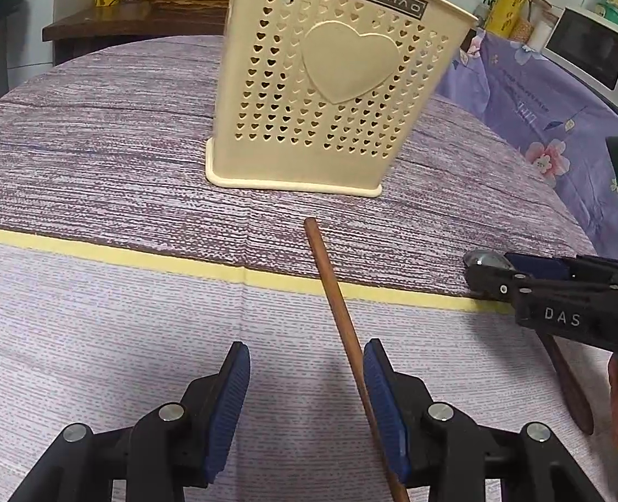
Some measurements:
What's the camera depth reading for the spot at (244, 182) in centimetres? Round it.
22 cm
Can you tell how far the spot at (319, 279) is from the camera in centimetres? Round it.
19 cm
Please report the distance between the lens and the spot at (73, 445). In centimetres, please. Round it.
6 cm
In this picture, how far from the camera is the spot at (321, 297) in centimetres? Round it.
18 cm
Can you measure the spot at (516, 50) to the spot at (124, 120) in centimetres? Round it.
110 cm
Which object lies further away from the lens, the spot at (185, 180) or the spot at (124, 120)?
the spot at (124, 120)
